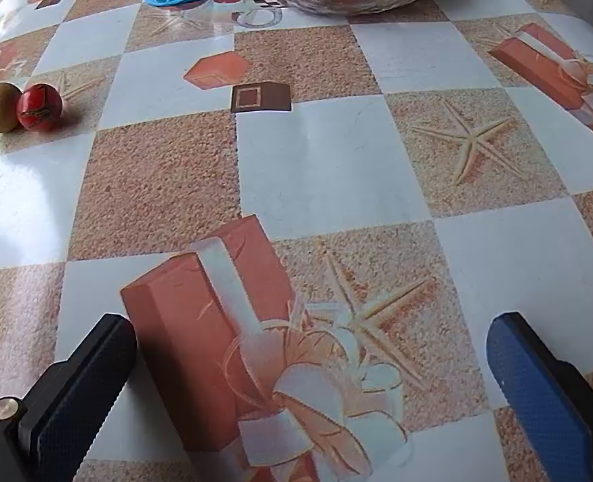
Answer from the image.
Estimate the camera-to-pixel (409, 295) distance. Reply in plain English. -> Approximately 12.2 cm.
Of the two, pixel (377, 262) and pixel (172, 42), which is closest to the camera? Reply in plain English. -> Pixel (377, 262), by the look of it.
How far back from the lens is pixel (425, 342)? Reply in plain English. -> 11.4 cm, roughly.
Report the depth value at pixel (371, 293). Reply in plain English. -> I'd estimate 12.3 cm.
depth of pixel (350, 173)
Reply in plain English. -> It's roughly 14.8 cm from the lens.
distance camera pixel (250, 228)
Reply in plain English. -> Approximately 13.7 cm.
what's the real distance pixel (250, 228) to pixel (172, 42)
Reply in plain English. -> Looks like 13.4 cm.
